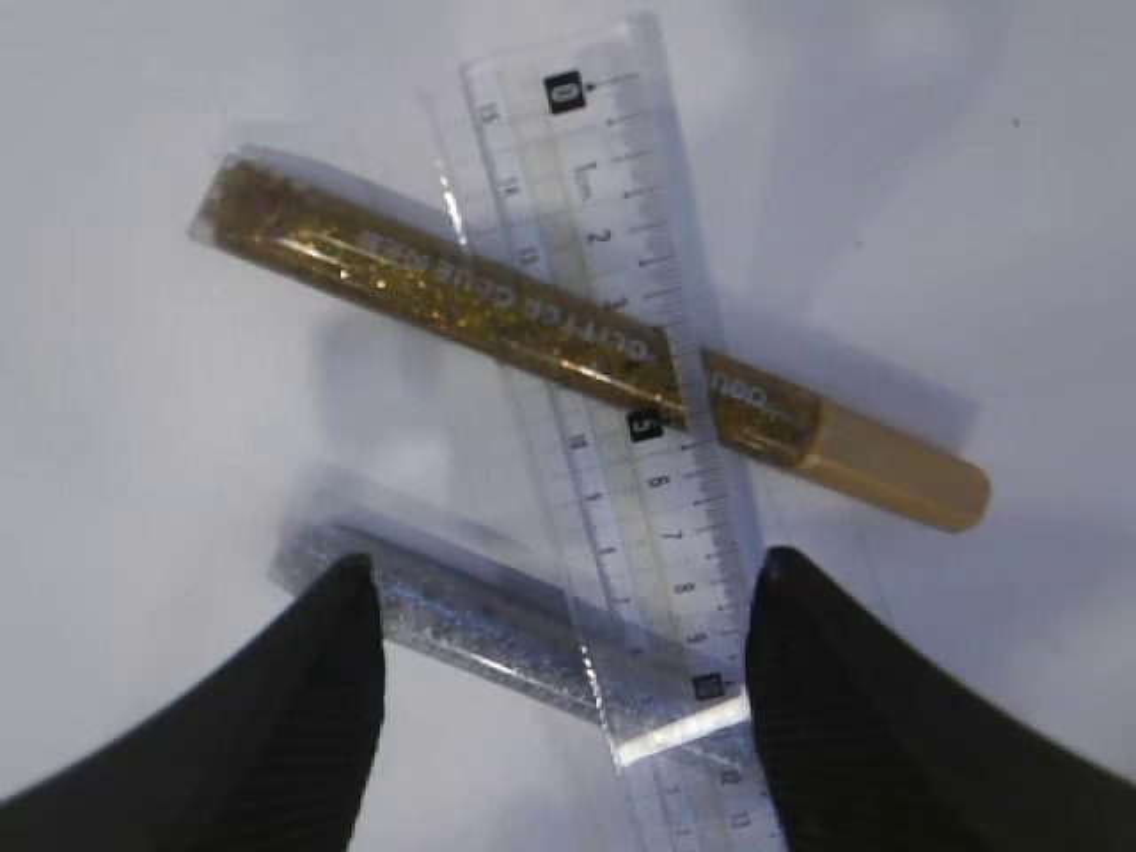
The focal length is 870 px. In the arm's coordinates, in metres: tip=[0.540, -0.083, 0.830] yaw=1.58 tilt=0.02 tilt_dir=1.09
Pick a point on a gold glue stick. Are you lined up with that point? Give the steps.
Gold glue stick: pixel (535, 339)
Spot straight below the gripper: (556, 453)
Error right in the image ≈ -0.003 m
Error up in the image ≈ 0.025 m
Image right, in the arm's axes = (cos(yaw), sin(yaw)) = (cos(1.58), sin(1.58)) = (-0.009, 1.000)
Image up, in the arm's axes = (-sin(yaw), cos(yaw)) = (-1.000, -0.009)
Move = error right · image right + error up · image up = -0.003 · (-0.009, 1.000) + 0.025 · (-1.000, -0.009) = (-0.025, -0.003) m
Target = tip + move = (0.540, -0.083) + (-0.025, -0.003) = (0.515, -0.086) m
Length of the move = √((-0.025)² + (-0.003)²) = 0.025 m
Lined up (within 0.02 m)? 0.025 ≥ 0.02, so no
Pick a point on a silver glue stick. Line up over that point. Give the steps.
Silver glue stick: pixel (481, 622)
Spot straight below the gripper: (556, 453)
Error right in the image ≈ -0.013 m
Error up in the image ≈ -0.028 m
Image right, in the arm's axes = (cos(yaw), sin(yaw)) = (cos(1.58), sin(1.58)) = (-0.009, 1.000)
Image up, in the arm's axes = (-sin(yaw), cos(yaw)) = (-1.000, -0.009)
Move = error right · image right + error up · image up = -0.013 · (-0.009, 1.000) + (-0.028) · (-1.000, -0.009) = (0.028, -0.013) m
Target = tip + move = (0.540, -0.083) + (0.028, -0.013) = (0.568, -0.096) m
Length of the move = √(0.028² + (-0.013)²) = 0.031 m
Already lined up (within 0.02 m)? 0.031 ≥ 0.02, so no
